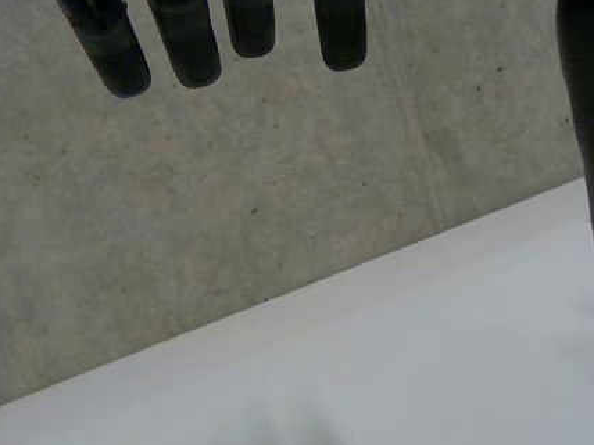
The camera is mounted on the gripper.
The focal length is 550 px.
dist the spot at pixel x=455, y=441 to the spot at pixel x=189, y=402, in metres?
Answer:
0.231
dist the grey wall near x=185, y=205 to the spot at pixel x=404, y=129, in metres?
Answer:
0.265
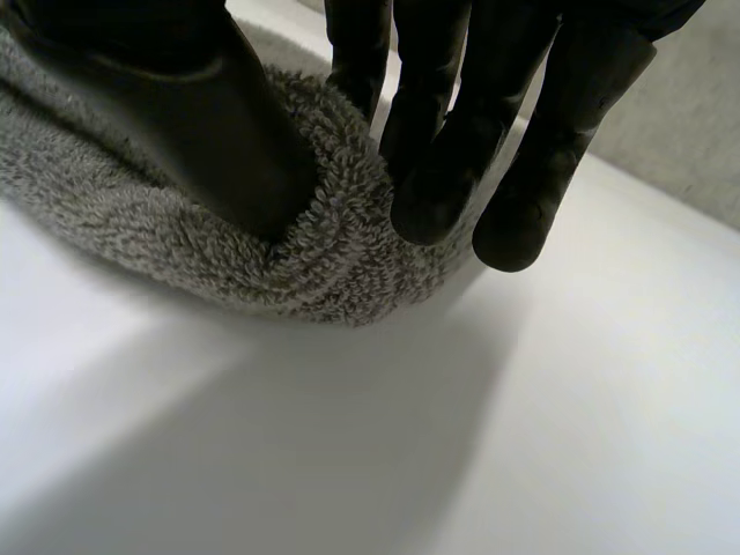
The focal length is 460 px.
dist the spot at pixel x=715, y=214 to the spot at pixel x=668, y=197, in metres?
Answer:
0.062
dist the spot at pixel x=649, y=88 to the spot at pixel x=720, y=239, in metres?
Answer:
0.191
